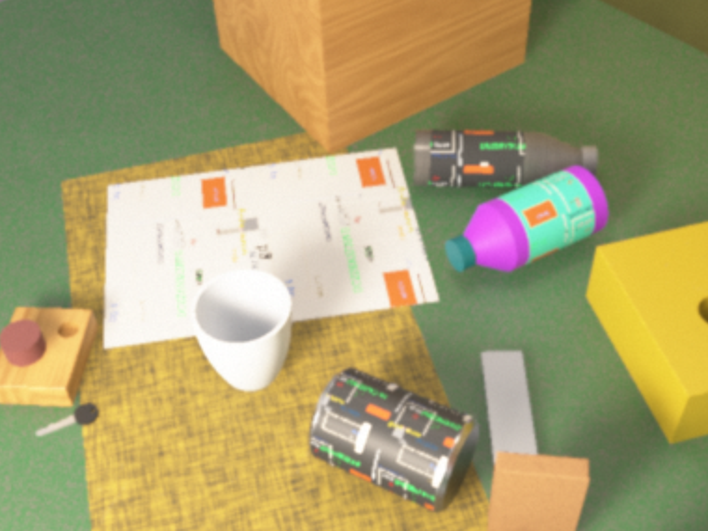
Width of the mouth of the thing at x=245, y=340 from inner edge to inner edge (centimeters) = 7
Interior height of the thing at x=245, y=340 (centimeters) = 8
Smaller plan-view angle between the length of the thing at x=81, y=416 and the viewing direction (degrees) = 75
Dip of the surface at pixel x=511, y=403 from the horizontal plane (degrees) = 0
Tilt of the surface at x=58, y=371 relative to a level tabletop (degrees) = 1
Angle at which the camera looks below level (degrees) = 48
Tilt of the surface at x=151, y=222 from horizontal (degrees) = 0
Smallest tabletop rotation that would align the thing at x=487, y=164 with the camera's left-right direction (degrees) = 4
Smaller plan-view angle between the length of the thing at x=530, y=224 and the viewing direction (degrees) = 64
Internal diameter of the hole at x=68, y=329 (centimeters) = 2
